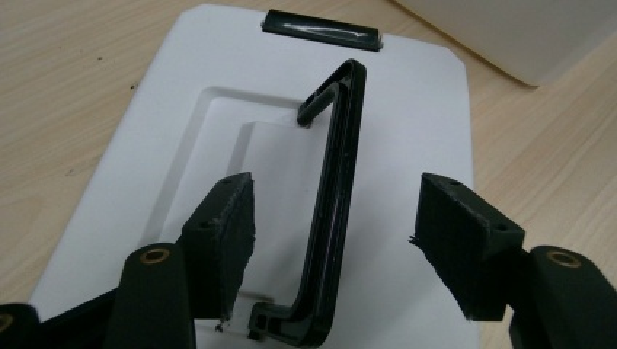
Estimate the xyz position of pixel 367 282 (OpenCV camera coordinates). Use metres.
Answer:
(0.025, 0.046, 0.134)

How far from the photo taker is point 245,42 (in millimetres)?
179

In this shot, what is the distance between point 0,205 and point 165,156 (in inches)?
3.72

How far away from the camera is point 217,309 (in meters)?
0.072

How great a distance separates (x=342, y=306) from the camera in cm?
13.0

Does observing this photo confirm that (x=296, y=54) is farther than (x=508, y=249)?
Yes

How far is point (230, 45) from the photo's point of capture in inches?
7.02

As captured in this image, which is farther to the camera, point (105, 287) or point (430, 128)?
point (430, 128)

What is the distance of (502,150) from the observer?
0.192m

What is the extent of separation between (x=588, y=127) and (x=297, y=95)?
0.191 metres

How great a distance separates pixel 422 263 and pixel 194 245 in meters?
0.105

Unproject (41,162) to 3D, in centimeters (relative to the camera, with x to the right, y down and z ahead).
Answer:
(-14.7, -0.7, 17.2)

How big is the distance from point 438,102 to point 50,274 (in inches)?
7.77

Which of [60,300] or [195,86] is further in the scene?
[195,86]

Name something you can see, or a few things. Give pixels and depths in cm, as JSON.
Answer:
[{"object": "black latch", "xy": [322, 29], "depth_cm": 18.3}]

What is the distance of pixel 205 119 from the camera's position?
6.43 inches

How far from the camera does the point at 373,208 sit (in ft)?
0.482

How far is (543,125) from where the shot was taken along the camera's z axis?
20.1 cm
